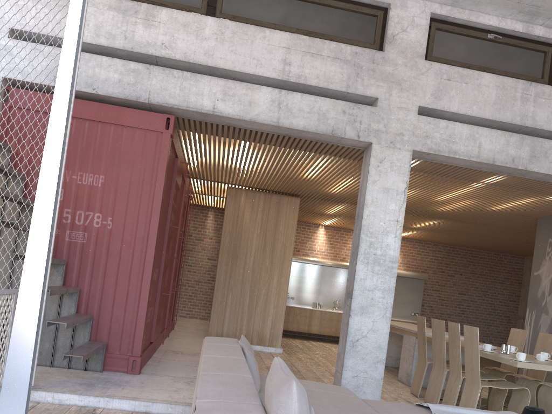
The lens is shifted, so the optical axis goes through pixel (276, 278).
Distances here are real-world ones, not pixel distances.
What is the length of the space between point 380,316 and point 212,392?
3.84 m

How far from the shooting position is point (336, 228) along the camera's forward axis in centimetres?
1385

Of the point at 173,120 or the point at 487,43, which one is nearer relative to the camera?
the point at 173,120

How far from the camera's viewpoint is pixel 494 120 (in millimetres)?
6036

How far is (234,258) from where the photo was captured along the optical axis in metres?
9.49

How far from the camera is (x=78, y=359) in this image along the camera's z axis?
5.39 metres

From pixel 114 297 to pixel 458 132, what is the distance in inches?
185

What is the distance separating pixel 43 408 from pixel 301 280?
956 cm

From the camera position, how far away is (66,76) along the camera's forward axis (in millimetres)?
1715

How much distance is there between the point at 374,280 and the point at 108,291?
126 inches

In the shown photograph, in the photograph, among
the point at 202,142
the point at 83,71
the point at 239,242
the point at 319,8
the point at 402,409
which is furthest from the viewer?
the point at 239,242

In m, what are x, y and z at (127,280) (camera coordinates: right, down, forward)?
(-1.75, 0.02, 5.57)

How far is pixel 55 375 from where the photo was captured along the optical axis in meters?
4.98

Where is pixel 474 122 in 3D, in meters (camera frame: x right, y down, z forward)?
(2.59, -2.04, 6.19)

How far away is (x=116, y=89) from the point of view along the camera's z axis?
5.43 meters

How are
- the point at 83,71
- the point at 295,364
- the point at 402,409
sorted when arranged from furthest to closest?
the point at 295,364 → the point at 83,71 → the point at 402,409

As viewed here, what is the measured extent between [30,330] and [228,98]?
454cm

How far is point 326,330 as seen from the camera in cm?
1272

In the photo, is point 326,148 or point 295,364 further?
point 295,364

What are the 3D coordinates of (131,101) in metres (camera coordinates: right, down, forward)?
(-1.68, -2.06, 5.50)

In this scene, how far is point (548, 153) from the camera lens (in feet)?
20.1

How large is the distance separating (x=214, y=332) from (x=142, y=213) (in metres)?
4.29

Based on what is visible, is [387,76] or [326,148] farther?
[326,148]
